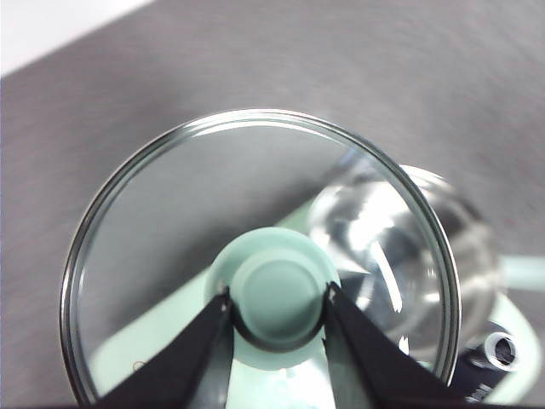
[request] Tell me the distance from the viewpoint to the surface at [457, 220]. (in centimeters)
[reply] 32.0 cm
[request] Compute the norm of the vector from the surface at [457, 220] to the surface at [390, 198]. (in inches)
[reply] 7.0 in
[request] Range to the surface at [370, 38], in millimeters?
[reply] 552 mm
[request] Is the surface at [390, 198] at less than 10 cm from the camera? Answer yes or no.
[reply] No
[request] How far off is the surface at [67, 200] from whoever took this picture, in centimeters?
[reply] 44.8 cm
